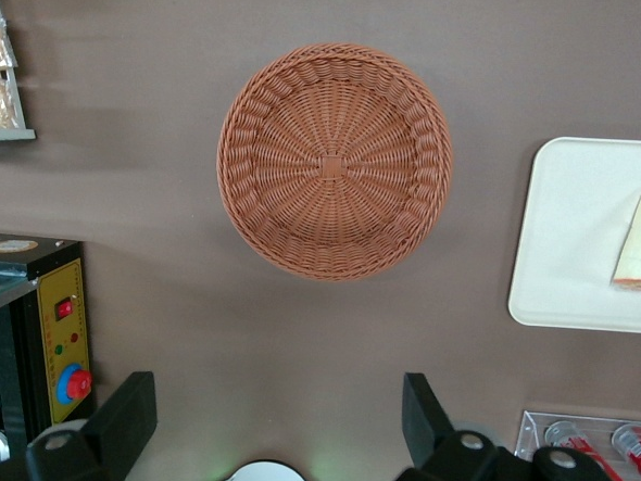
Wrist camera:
Estimate how far the point seen at (639,240) lies from the tray seen at (572,240) in the physical scene. Spell it out.
Answer:
nine centimetres
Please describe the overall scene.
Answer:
A round, reddish-brown wicker basket rests on a plain greyish-brown surface, with a white tray to its right. A black machine with a yellow control panel stands at the left, and cans in a clear container appear at the lower right. The black fingers of a gripper extend into the view from the bottom.
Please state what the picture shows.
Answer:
The picture shows a gripper's view of a greyish-brown surface with an empty wicker basket, surrounded by a white tray, a machine with a yellow panel, and some cans.
depth from camera for the point at (605,227)
Spell it out.
Answer:
fifty-eight centimetres
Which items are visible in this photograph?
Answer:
A round wicker basket, a white tray holding a pale item, a black machine with a yellow control panel, red and silver cans in a clear container, a rack of wrapped items, and black gripper fingers are visible.
